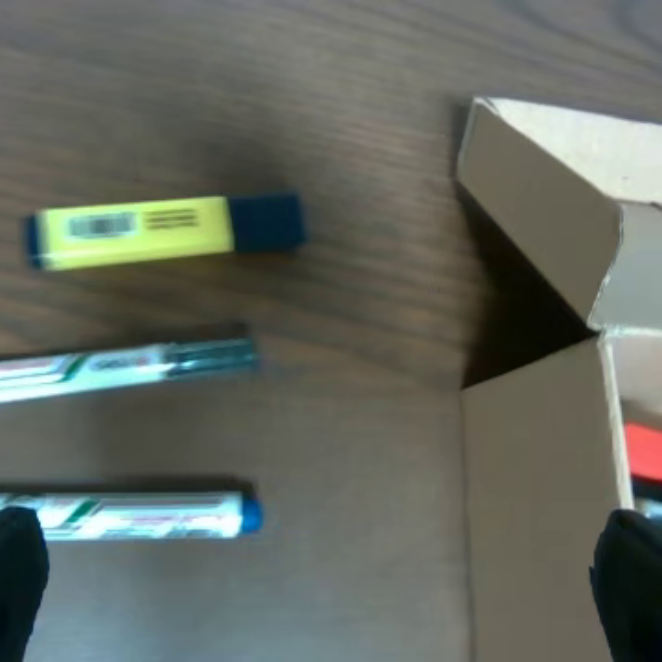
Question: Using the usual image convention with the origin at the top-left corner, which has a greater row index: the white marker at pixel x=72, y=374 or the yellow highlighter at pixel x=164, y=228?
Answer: The white marker

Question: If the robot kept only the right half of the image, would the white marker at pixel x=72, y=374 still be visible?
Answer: No

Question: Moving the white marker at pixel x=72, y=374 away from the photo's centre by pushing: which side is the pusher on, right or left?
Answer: Right

